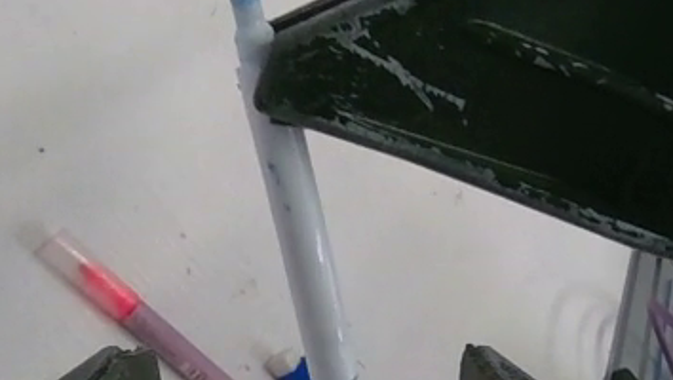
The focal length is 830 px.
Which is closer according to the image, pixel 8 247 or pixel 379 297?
pixel 8 247

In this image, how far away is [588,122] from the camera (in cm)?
15.0

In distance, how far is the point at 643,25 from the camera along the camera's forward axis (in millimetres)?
147

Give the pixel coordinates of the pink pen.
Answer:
[160, 339]

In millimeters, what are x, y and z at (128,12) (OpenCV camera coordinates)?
(-98, -83, 394)

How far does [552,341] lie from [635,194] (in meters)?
0.41

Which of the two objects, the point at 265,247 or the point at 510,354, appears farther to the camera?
the point at 510,354

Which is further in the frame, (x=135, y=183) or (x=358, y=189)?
(x=358, y=189)

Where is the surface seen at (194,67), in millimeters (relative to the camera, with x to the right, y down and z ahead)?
(-70, -59, 411)

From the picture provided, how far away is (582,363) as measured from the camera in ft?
1.83

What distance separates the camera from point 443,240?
502mm

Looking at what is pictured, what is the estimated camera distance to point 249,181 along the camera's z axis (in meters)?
0.40

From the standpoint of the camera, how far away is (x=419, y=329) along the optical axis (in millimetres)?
444

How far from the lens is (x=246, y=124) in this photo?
0.42 meters

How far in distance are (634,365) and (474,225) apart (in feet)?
0.62

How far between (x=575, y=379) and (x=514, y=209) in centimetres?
12.4

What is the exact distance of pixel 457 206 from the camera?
53.2 centimetres

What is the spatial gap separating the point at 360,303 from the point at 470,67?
0.28 metres
